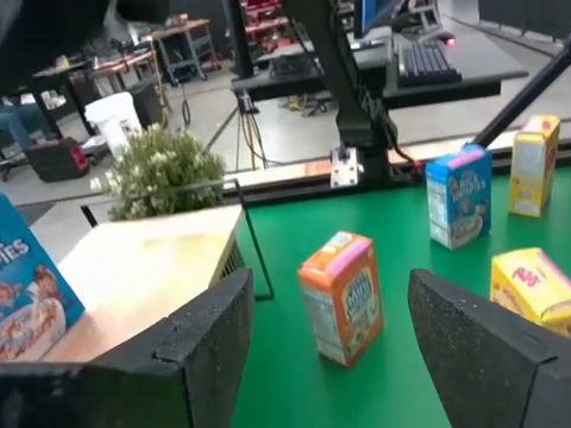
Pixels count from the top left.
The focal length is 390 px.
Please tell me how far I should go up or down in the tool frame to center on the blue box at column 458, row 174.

down by 2.2 inches

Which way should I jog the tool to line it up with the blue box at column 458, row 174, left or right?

right

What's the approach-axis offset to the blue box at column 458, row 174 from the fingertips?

14.5 inches

